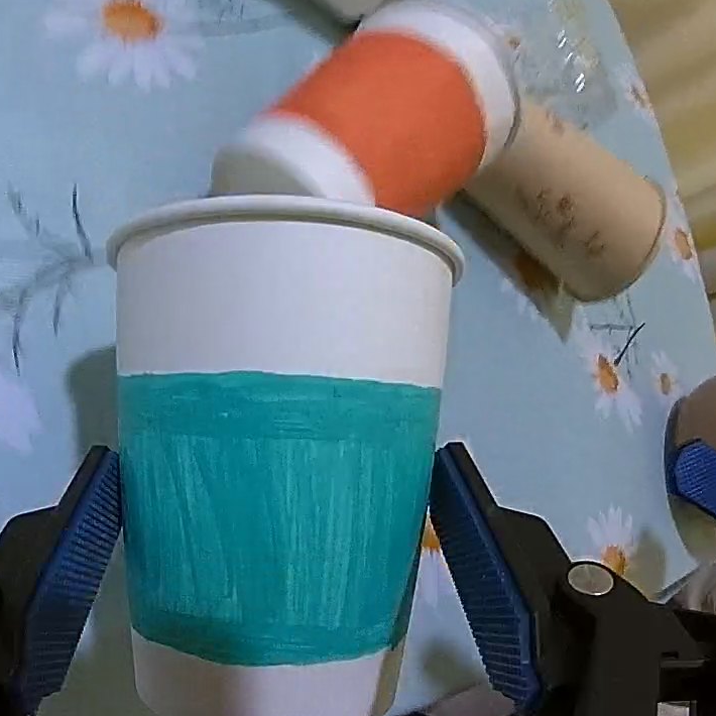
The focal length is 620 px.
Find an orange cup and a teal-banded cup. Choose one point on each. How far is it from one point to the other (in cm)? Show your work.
Orange cup: at (415, 102), depth ≈ 17.4 cm
Teal-banded cup: at (280, 330), depth ≈ 9.5 cm
Offset in the image plane ≈ 7.4 cm
Depth offset = 17.4 − 9.5 = 7.9 cm
Distance = √(offset in the image plane² + depth offset²) = √(7.4² + 7.9²) = 10.8 cm
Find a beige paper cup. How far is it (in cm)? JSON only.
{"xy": [572, 203], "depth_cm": 23.5}
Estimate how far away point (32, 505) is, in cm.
14.8
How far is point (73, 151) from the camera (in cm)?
18.3
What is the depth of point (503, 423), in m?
0.245
